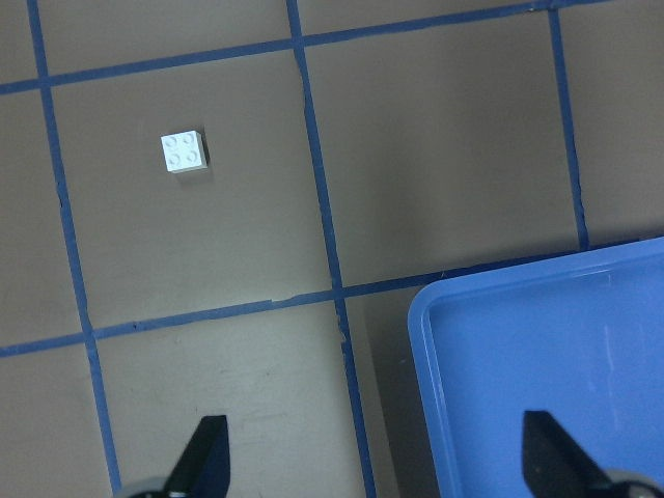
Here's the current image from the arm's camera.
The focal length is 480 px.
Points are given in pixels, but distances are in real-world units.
need distance the spot at 205,251 to the spot at 389,230

175 mm.

Need depth of the spot at 389,230 from the camera.

458 mm.

Give me the depth of the spot at 205,251.

455 mm.

What is the depth value of the spot at 313,438?

462 mm.

Distance of the spot at 62,294 from the lens?

454 mm.

Can you tell how far the spot at 441,274 is from the camera?

460 mm.

Depth to the spot at 375,128, please.

455 mm.

